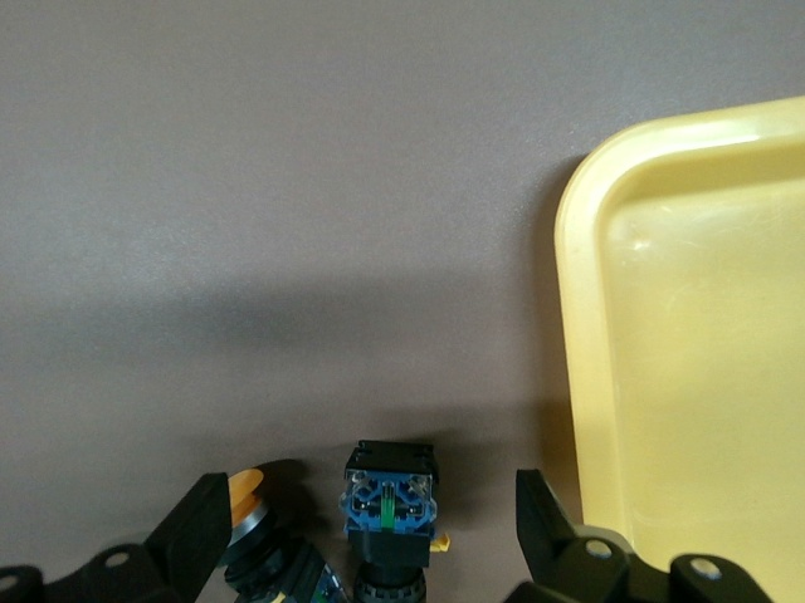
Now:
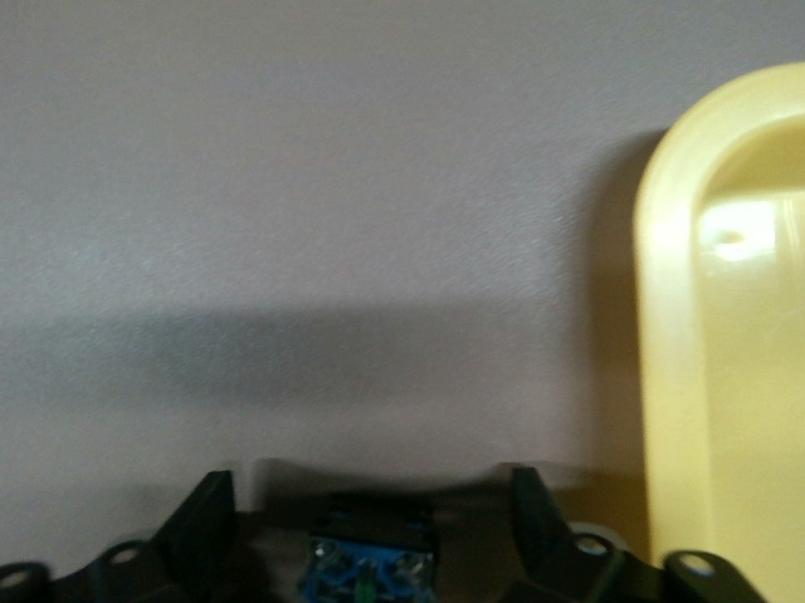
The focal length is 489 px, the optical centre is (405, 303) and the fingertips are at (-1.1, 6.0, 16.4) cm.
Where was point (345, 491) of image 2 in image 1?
[367, 438]
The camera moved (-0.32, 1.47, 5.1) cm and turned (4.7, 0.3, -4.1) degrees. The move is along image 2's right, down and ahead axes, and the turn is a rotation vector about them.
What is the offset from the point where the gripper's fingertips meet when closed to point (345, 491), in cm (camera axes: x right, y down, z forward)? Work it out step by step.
Match in image 1: (367, 438)
Lens distortion: small
Without the rotation = (367, 438) rotated by (-4.7, -0.3, 4.1) degrees = (352, 479)
Parallax in y = 479 - 491 = -12 px
Pixels from centre = 479 - 303 = 176 px
Depth = (focal length * move down - pixels from centre * move ahead) / parallax = (489 * 1.47 - 176 * 5.1) / (-12) = (718.83 - 897.6) / (-12) = -178.77 / (-12) = 14.9 cm
Right of the camera = (x - centre x) * depth / focal length = (345 - 405) * 14.9 / 489 = -1.8 cm
Down from the camera = (y - centre y) * depth / focal length = (491 - 303) * 14.9 / 489 = 5.7 cm
From the fingertips = (right, down, depth) - fingertips = (-1.8, 5.7, 14.9) - (-1.1, 6.0, 16.4) = (-0.7, -0.3, -1.5) cm
Between the fingers? yes
